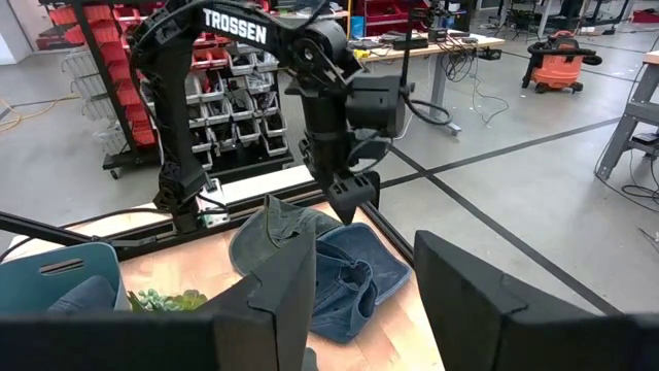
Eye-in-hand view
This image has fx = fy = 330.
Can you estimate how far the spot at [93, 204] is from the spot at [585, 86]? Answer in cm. Around 533.8 cm
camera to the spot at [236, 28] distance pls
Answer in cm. Around 41.9 cm
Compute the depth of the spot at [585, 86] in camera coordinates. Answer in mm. Around 4105 mm
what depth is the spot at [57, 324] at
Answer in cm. Around 3.5 cm
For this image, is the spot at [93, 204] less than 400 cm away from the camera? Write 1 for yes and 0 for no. 1
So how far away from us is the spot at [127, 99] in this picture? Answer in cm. Around 239.2 cm
